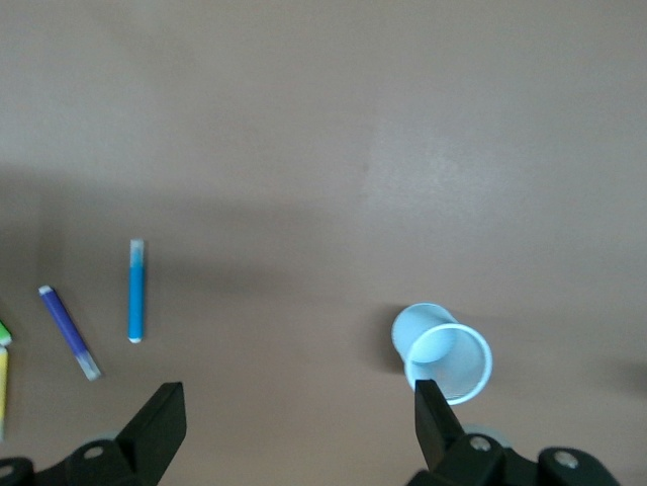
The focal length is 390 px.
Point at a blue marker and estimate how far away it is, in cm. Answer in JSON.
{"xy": [135, 311], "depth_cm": 49.3}
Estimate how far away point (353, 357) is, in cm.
51.0
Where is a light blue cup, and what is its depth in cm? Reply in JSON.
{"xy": [441, 349], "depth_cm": 50.0}
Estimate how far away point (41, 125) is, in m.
0.475
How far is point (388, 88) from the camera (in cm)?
46.4
